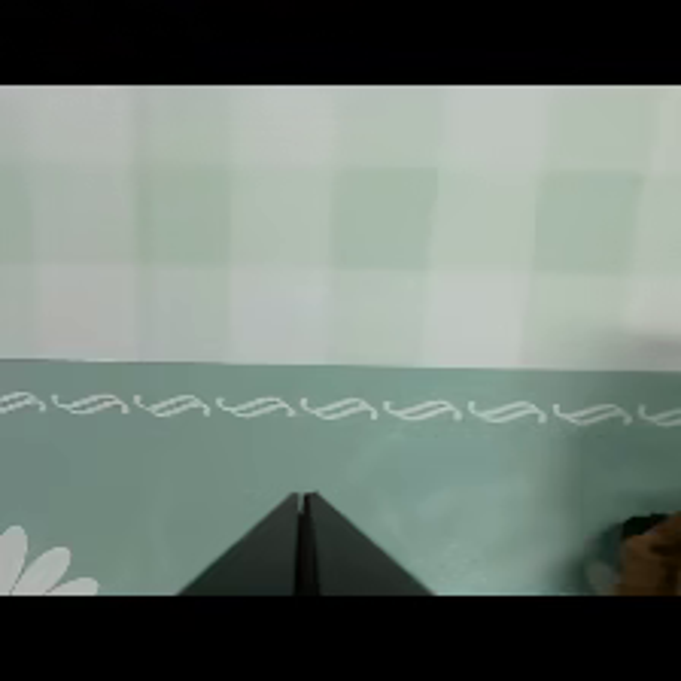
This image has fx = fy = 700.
- the point at (600, 150) vs the point at (232, 518) closest: The point at (600, 150).
- distance from the point at (384, 162) to the point at (573, 536): 0.180 metres.
- distance camera to the point at (384, 162): 0.270 metres.
- distance from camera to the point at (448, 424): 0.295 metres.
